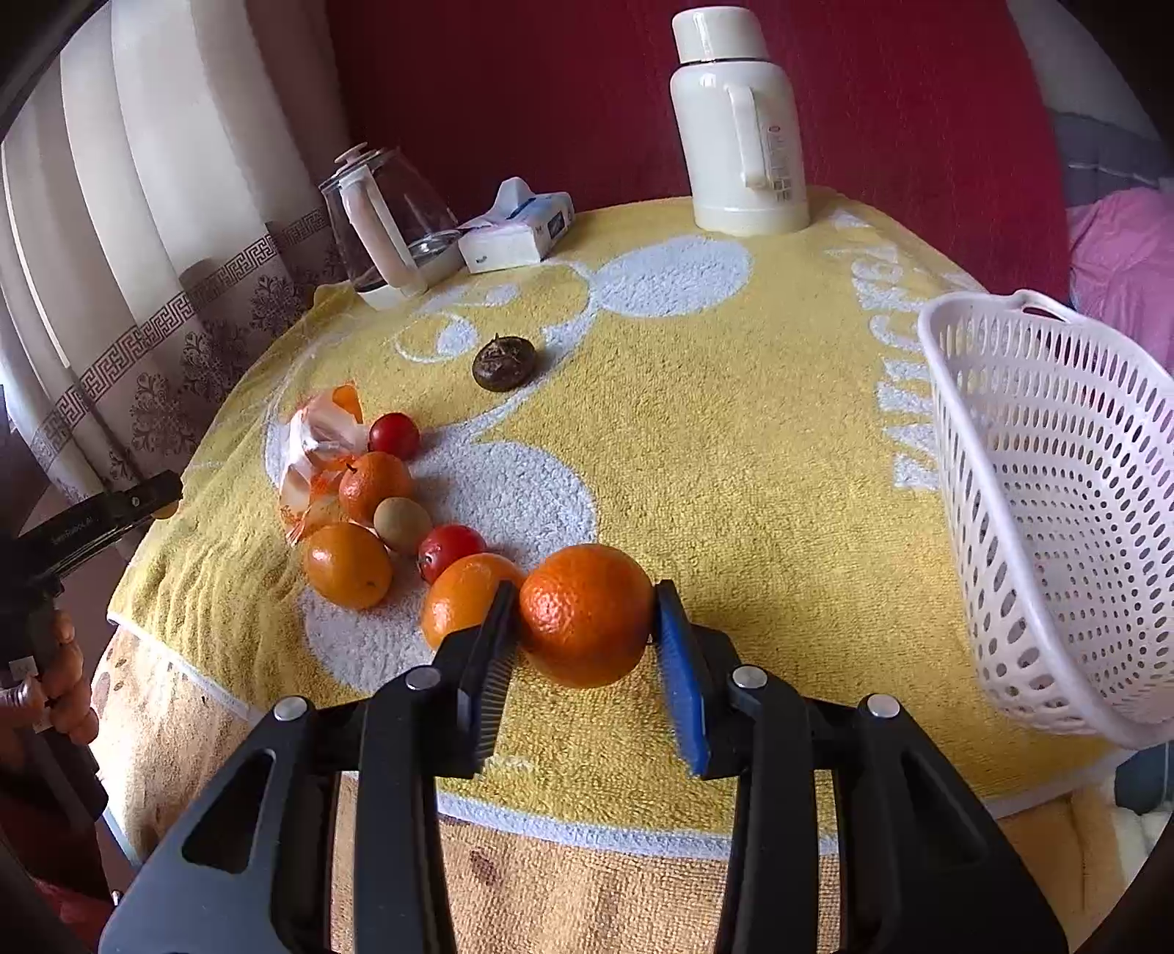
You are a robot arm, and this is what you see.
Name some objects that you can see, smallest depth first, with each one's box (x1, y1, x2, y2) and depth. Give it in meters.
- red tomato: [418, 524, 486, 584], 0.170 m
- brown round fruit: [373, 497, 432, 558], 0.189 m
- yellow towel: [112, 192, 1107, 857], 0.205 m
- clear plastic bag: [280, 383, 368, 545], 0.229 m
- red tomato: [368, 412, 420, 459], 0.244 m
- brown round fruit: [473, 336, 537, 393], 0.264 m
- glass kettle: [320, 143, 463, 308], 0.402 m
- tissue pack: [459, 177, 574, 273], 0.405 m

